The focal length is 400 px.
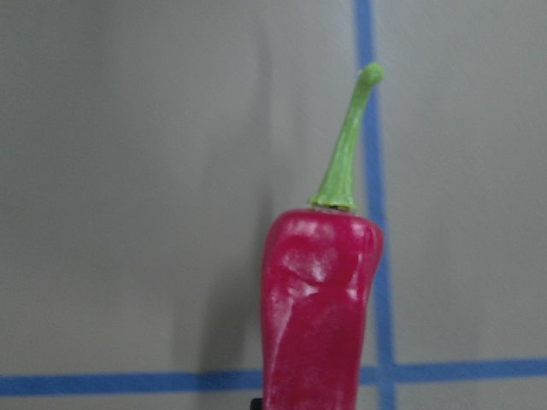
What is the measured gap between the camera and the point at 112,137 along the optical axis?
0.195 meters

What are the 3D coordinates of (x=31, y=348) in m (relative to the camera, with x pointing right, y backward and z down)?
(-0.116, -0.189, 0.068)

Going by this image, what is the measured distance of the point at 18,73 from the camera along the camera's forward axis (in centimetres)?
19.2

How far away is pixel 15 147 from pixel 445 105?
8.59 inches

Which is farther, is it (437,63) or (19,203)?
(437,63)

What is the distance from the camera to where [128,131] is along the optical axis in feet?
0.643

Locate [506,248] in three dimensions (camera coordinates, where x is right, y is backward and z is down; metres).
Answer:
(0.124, -0.212, 0.022)

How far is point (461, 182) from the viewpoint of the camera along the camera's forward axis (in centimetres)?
21.0

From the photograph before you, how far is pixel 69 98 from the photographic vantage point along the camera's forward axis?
0.635 ft

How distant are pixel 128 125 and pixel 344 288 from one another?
5.16 inches

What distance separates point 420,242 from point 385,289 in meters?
0.031

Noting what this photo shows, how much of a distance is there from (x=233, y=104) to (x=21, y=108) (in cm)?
10.2

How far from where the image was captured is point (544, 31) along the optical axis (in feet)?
0.711

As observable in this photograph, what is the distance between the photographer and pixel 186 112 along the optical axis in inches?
7.82

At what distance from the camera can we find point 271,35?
203 millimetres

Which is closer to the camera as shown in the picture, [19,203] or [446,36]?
[19,203]

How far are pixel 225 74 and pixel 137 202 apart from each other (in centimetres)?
7.8

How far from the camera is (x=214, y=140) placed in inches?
7.85

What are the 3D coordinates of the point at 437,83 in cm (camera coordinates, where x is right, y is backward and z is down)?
(8.7, -21.1, -6.6)

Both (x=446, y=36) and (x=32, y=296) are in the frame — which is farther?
(x=446, y=36)

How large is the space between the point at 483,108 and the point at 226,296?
6.63 inches
